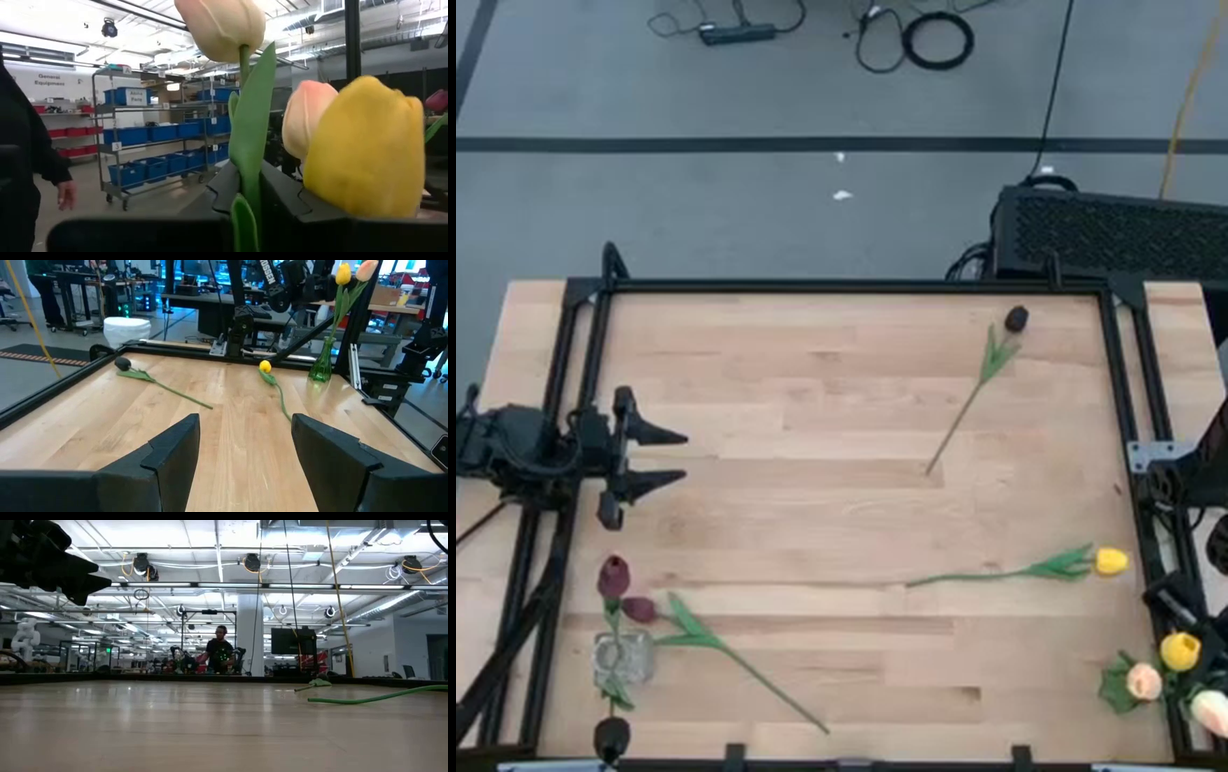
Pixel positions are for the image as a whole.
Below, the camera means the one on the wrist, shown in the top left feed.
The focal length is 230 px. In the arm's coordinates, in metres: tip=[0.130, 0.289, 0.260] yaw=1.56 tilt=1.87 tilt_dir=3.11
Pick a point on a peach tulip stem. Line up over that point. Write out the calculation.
Peach tulip stem: pixel (244, 140)
Going straight down, the gripper lands at: (247, 165)
Gap right in the image ≈ -0.002 m
Gap up in the image ≈ -0.017 m (as if seen from straight overhead; perspective puts the point's pixel above the landing spot)
Image right, in the arm's axes = (cos(yaw), sin(yaw)) = (cos(1.56), sin(1.56)) = (0.011, 1.000)
Image up, in the arm's axes = (-sin(yaw), cos(yaw)) = (-1.000, 0.011)
Move = gap right × image right + gap up × image up = -0.002 × (0.011, 1.000) + (-0.017) × (-1.000, 0.011) = (0.017, -0.002) m
Target = tip + move = (0.130, 0.289) + (0.017, -0.002) = (0.147, 0.287) m
Length of the move = √(0.017² + (-0.002)²) = 0.017 m
Lined up to begin with (within 0.02 m)? 0.017 < 0.02, so yes
